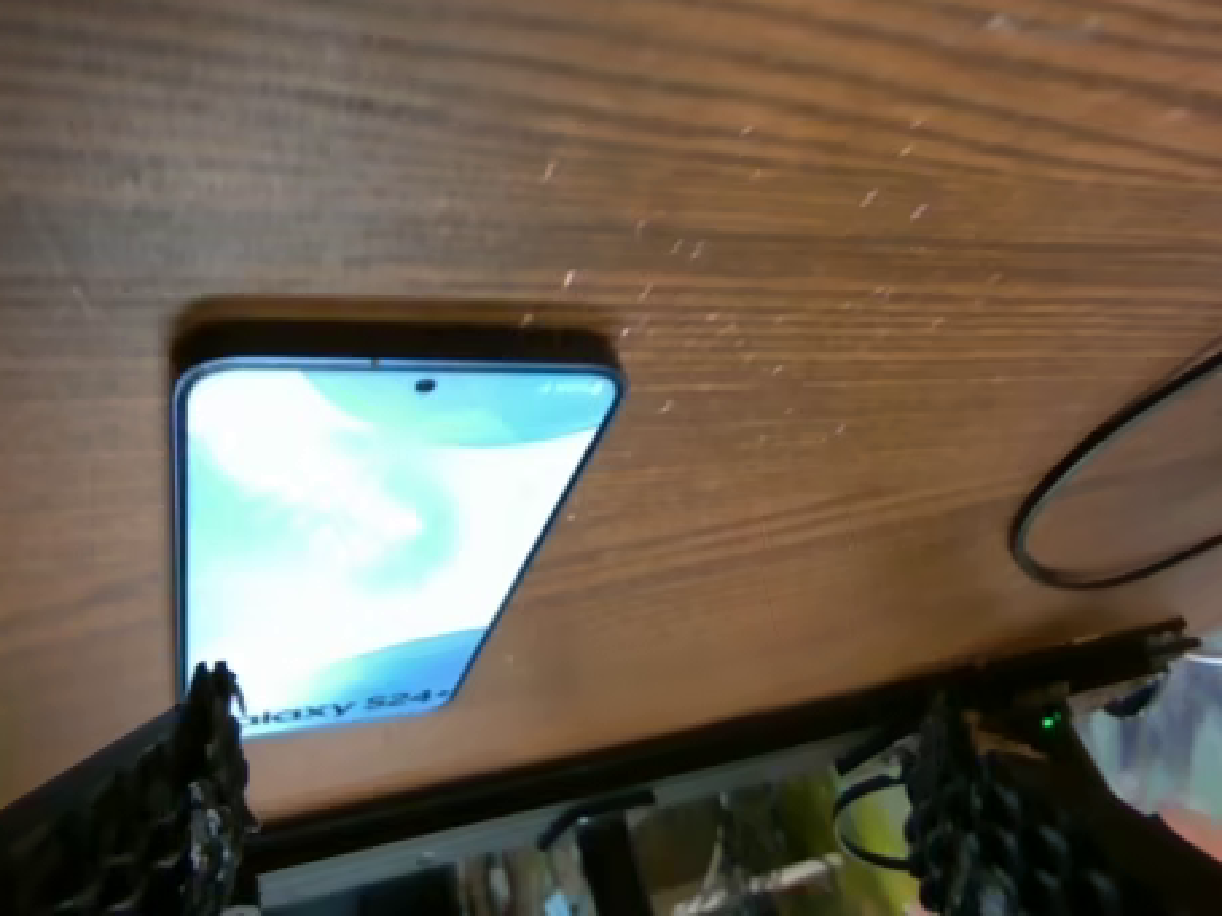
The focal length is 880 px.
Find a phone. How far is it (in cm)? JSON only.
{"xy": [388, 444], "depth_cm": 15.5}
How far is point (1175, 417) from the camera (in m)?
0.27
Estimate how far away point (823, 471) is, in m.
0.23
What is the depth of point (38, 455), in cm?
14.2
